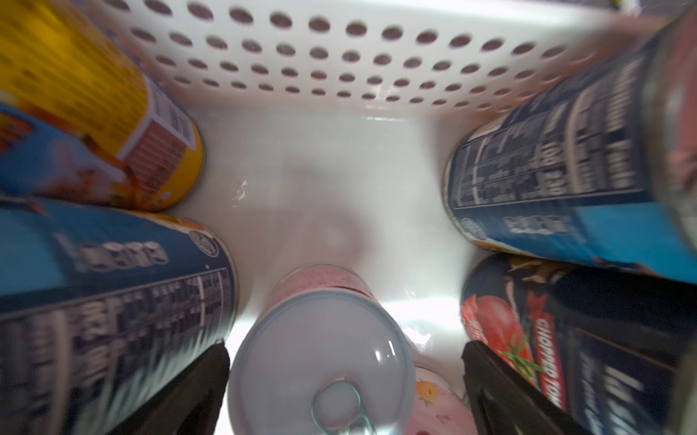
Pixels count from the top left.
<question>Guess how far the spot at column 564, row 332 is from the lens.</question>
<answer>10.1 cm.</answer>
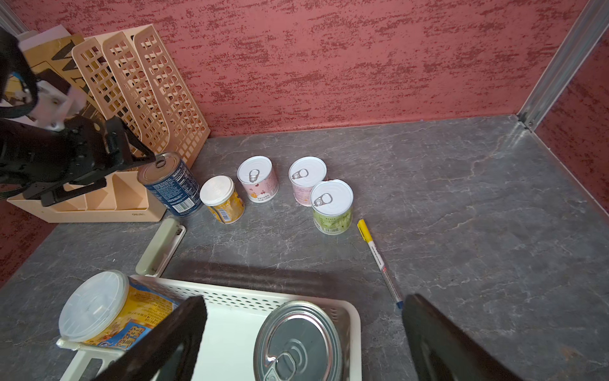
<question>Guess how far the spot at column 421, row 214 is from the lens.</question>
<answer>39.3 cm.</answer>
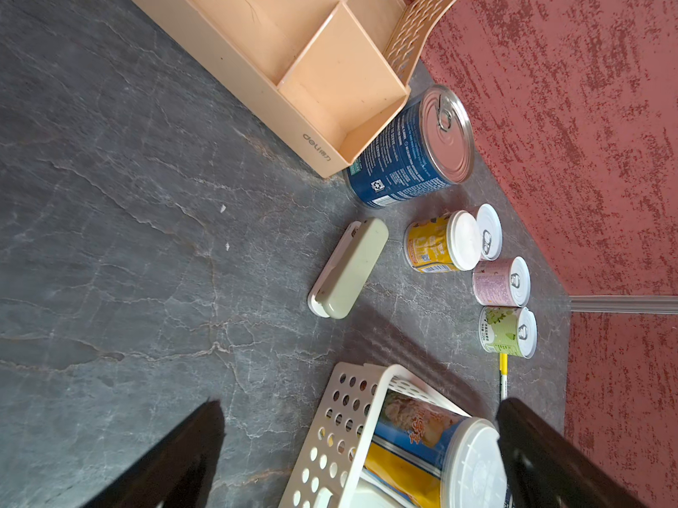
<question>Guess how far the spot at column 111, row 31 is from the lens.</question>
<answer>20.9 cm.</answer>
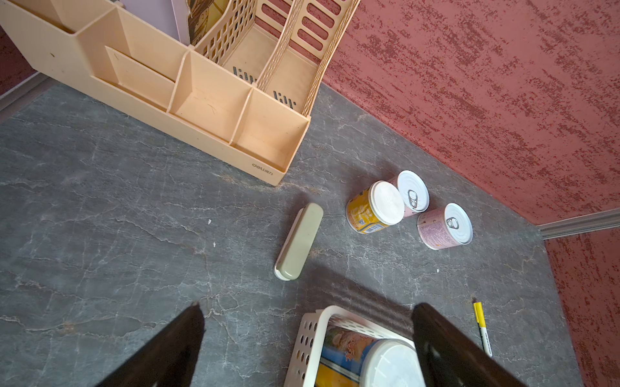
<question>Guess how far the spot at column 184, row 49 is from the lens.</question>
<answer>25.4 cm.</answer>
